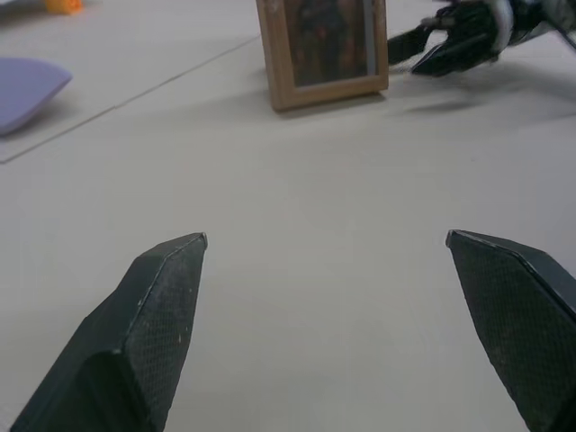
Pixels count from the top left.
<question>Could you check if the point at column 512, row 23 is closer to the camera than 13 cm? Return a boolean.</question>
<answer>False</answer>
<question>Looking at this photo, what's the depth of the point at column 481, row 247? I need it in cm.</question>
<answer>About 8.4 cm</answer>
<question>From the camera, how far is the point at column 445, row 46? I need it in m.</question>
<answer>About 0.307 m</answer>
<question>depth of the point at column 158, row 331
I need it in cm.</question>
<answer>About 6.7 cm</answer>
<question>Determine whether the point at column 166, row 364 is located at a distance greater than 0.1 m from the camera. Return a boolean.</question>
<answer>False</answer>
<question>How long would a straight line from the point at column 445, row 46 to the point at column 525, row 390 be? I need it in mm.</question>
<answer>About 314 mm</answer>
